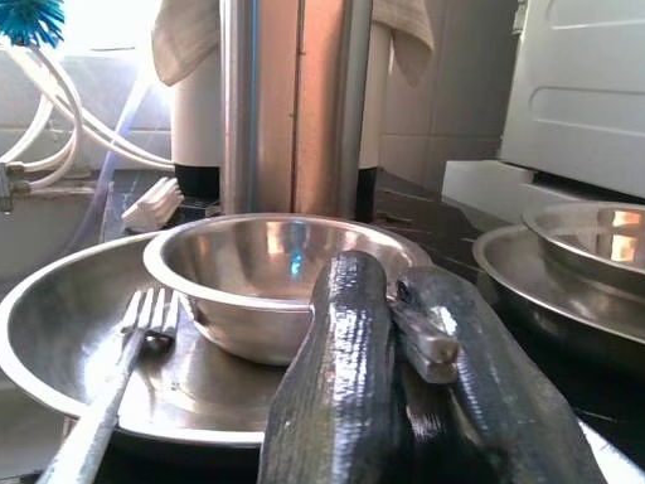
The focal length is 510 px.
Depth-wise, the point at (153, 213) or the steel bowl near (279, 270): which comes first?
The steel bowl near (279, 270) sits closer.
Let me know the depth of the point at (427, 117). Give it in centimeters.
Looks like 69.8 centimeters.
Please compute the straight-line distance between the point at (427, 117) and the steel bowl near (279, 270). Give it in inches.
About 19.9 inches.
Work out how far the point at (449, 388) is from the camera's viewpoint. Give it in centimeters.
Its depth is about 6.2 centimeters.
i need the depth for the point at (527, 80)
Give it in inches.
Maybe 20.3 inches.
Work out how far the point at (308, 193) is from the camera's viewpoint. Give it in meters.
It's about 0.396 meters away.
